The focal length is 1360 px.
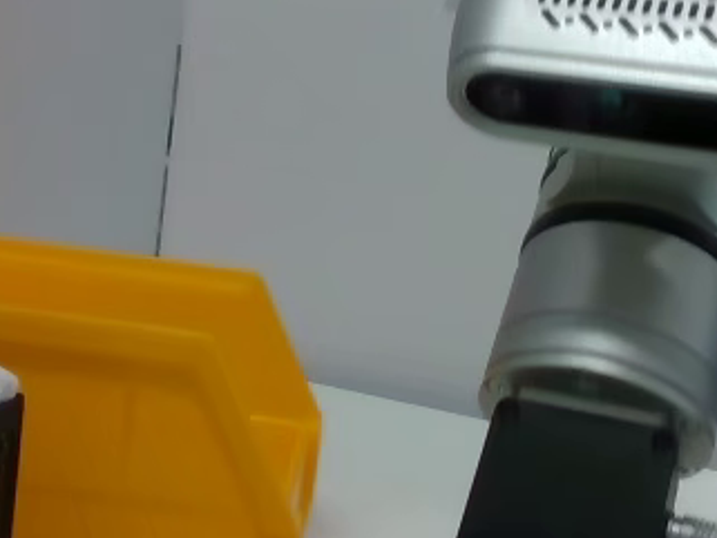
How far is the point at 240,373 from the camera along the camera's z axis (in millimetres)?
580

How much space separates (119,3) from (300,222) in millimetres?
191

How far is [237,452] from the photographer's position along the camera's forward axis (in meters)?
0.452

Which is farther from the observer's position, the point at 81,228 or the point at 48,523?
the point at 81,228

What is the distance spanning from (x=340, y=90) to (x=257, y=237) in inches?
4.65

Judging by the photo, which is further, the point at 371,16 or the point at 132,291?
the point at 371,16

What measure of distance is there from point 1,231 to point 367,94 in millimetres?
266

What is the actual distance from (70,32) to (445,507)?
36.4cm

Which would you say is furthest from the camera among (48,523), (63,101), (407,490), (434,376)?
(434,376)

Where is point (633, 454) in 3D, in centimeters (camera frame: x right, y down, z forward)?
(6.3, 4.2, 31.4)

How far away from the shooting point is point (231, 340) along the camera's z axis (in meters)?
0.576

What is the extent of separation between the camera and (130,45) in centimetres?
88.7

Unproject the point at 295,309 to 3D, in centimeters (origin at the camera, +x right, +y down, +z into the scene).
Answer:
(-4.3, 2.8, 94.1)

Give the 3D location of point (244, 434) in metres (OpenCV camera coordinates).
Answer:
(-0.038, 0.055, 0.450)

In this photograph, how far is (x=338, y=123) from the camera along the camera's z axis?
3.014 ft

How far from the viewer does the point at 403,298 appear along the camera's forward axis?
91.9cm

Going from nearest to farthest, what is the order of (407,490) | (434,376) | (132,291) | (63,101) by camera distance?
(132,291), (407,490), (63,101), (434,376)

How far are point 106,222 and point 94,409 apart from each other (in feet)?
1.495

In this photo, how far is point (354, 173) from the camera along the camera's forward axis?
919 mm

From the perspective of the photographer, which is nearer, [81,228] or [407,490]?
[407,490]

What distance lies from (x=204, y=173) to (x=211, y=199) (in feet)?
0.064

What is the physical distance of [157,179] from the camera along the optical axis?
95.3 cm

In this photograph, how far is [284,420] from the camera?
0.579 metres
